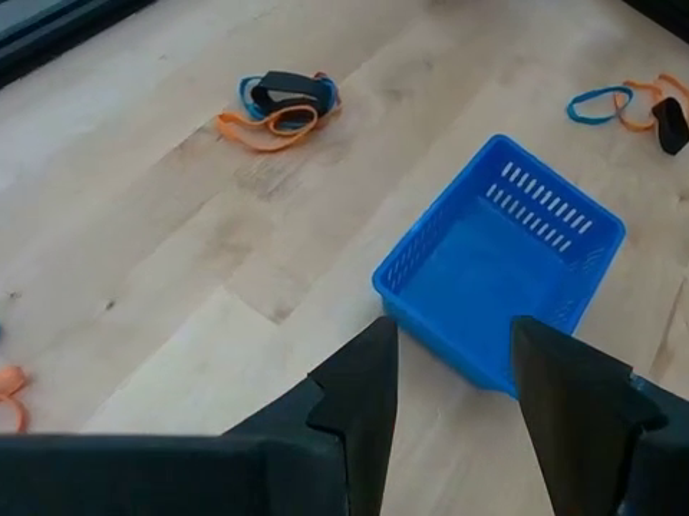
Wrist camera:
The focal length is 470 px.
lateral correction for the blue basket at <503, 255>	right
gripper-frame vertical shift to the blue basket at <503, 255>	6.0cm down
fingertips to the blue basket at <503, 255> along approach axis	23.7cm
